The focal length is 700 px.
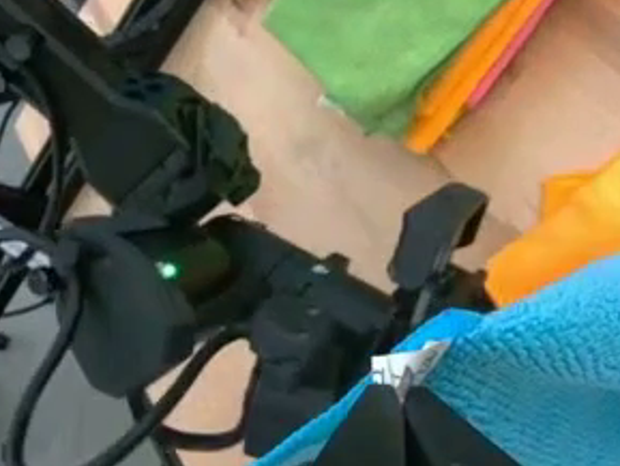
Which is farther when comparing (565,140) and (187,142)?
(565,140)

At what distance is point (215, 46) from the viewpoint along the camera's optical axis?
685 millimetres

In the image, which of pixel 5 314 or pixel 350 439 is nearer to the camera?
pixel 350 439

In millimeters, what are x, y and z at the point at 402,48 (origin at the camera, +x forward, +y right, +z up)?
(445, 58, 114)

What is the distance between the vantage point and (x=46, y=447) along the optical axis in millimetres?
2117

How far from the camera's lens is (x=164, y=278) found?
0.300 m

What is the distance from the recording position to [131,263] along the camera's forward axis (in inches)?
12.07

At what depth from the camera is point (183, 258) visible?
0.315m

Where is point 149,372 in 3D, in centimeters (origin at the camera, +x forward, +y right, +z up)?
(30.3, -7.0, -6.1)

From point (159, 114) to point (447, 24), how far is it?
7.35 inches

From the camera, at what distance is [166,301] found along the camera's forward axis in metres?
0.298

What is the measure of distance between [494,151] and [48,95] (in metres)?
0.279

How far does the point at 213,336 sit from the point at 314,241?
23.6 centimetres

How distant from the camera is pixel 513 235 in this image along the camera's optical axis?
1.471 ft

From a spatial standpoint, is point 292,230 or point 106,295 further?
point 292,230

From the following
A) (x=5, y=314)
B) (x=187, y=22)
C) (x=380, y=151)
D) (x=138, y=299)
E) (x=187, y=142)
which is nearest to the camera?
(x=138, y=299)

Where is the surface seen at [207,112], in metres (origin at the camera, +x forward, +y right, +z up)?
(0.382, -0.054, 0.063)

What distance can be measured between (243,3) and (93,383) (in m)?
0.449

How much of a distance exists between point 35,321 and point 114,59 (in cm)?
211.1

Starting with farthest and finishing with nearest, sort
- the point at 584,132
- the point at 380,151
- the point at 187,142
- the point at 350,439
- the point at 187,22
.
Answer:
the point at 187,22
the point at 380,151
the point at 584,132
the point at 187,142
the point at 350,439

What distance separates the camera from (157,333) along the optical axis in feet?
0.983

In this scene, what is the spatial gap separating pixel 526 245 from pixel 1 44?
30.8 cm

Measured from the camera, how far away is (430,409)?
0.094m
